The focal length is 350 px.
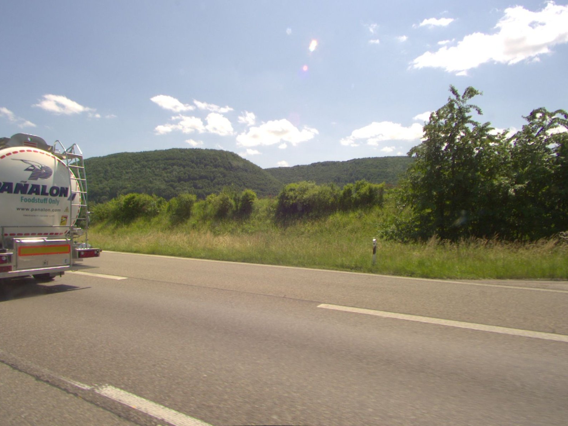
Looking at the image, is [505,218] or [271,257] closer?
[271,257]

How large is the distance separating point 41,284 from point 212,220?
27555mm

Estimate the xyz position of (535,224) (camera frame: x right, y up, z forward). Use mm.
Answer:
(11738, -511, 16857)

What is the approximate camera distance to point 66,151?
8418 millimetres

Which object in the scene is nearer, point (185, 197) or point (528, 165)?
point (528, 165)

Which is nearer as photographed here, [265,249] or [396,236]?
[265,249]

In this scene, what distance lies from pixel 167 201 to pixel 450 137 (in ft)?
112

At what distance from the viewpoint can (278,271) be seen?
1134 centimetres

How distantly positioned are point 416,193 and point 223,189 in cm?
2094

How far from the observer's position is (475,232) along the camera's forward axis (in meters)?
18.5

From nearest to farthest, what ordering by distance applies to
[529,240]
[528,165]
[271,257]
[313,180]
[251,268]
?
[251,268]
[271,257]
[528,165]
[529,240]
[313,180]

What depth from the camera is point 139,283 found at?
858cm

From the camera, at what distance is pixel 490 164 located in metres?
18.9

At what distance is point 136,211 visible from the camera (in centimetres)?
4291

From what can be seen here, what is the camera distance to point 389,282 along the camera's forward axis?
961 centimetres

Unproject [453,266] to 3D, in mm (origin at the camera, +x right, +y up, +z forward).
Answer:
(5332, -1618, 11250)

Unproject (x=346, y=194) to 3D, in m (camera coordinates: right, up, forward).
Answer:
(5.40, 1.59, 30.72)

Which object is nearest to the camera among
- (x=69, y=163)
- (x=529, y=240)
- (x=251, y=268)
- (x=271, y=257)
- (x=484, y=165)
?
(x=69, y=163)

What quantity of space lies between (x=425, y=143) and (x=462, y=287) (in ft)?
36.8

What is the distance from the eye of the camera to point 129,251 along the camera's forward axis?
18.8 meters

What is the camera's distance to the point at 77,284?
812 centimetres

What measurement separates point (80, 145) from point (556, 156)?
20.7m

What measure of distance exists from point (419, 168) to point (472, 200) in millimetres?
3510
